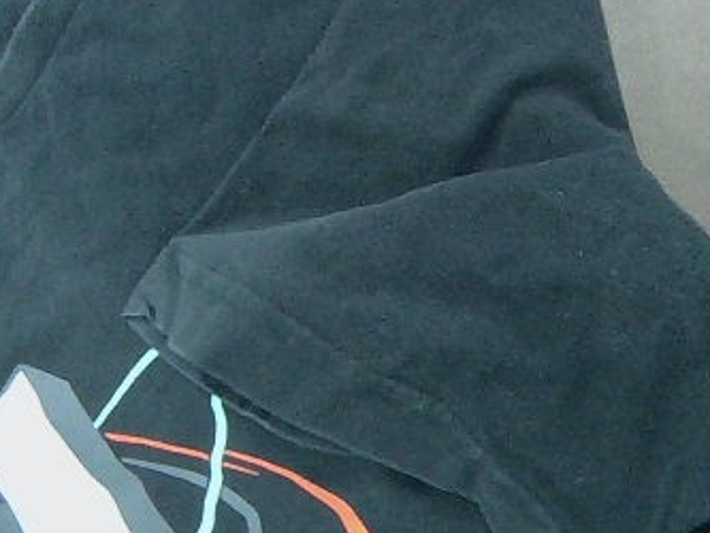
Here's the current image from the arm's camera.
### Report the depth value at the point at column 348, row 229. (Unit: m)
0.270 m.

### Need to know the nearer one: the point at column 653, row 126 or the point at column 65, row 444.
The point at column 653, row 126.

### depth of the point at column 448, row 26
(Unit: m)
0.289 m.

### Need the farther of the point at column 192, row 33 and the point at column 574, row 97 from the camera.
The point at column 192, row 33.

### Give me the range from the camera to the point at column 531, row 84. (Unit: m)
0.275 m.

